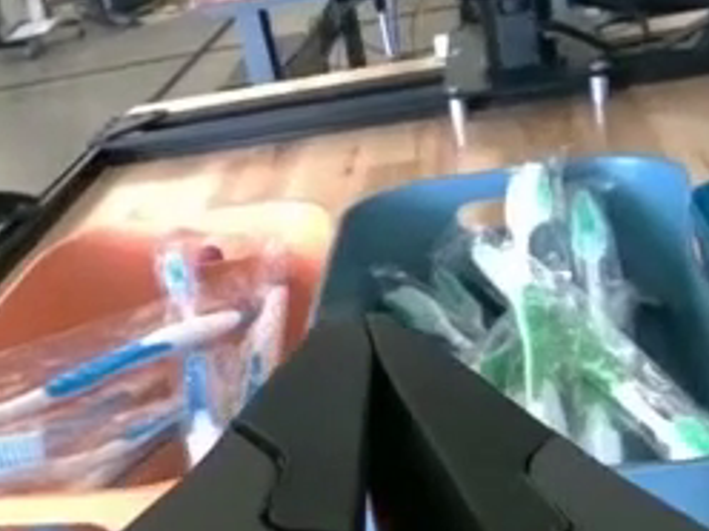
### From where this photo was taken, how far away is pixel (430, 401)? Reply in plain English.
Its depth is about 8.3 cm.

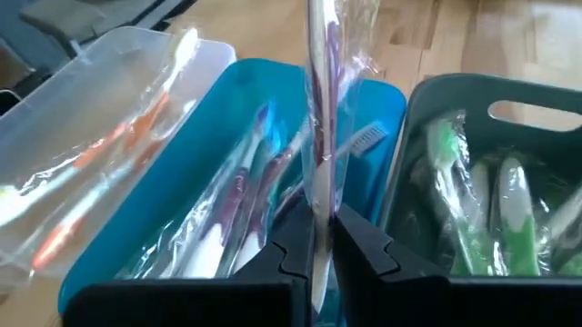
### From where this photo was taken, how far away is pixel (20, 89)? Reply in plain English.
Its depth is about 25.6 cm.

